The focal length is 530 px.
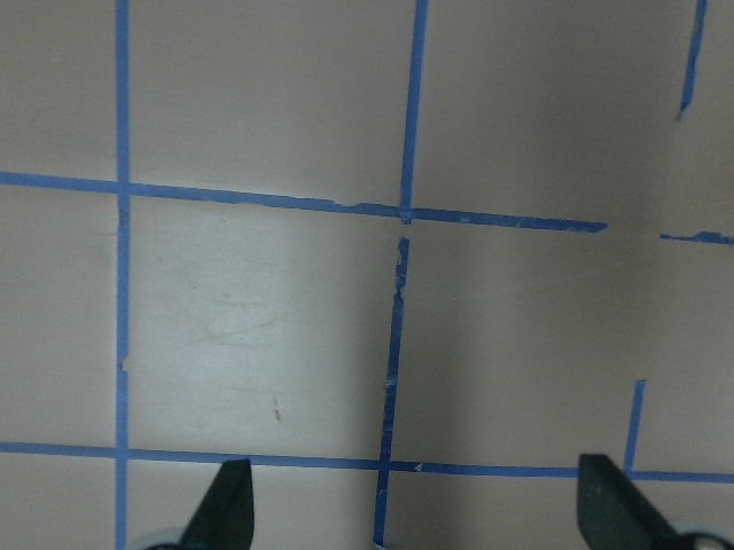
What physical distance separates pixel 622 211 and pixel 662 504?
0.294 m

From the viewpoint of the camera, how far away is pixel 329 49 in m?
0.454

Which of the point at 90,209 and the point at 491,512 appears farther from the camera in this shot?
the point at 491,512

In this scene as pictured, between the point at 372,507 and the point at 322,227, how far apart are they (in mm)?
274

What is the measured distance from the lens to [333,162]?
0.467 m

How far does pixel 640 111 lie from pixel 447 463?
1.202ft

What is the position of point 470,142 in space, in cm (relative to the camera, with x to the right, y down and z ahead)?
(8.7, -11.6, 46.7)

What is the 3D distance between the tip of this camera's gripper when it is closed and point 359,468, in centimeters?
37.0

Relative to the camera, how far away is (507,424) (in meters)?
0.505

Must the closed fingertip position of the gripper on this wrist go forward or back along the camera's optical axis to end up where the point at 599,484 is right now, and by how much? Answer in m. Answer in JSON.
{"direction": "back", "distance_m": 0.028}

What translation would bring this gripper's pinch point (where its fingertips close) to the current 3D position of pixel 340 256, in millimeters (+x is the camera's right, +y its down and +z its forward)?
(-41, -75, 319)

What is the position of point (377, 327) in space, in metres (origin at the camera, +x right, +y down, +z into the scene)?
(0.005, 0.049, 0.489)

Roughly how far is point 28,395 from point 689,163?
2.107 ft

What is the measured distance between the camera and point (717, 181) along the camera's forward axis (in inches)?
18.79

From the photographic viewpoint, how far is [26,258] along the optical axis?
475 millimetres

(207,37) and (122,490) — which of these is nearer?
(207,37)

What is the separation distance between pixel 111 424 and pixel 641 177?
0.538 m

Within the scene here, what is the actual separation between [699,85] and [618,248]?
0.157 meters

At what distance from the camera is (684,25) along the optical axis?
0.456 metres

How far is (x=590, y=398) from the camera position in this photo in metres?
0.503

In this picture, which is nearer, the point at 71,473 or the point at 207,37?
the point at 207,37

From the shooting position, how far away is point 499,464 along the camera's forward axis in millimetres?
510

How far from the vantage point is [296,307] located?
1.592ft

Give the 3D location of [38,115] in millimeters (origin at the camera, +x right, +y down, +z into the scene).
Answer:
(-289, -138, 458)

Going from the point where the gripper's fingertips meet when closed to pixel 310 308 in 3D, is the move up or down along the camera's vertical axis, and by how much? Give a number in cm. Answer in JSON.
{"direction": "up", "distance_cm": 2.7}
